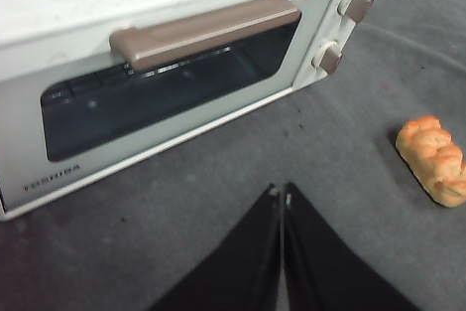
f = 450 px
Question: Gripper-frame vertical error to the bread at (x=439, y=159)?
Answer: 17 cm down.

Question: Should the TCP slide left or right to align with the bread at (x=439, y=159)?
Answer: Right.

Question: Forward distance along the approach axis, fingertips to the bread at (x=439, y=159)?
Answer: 33 cm.

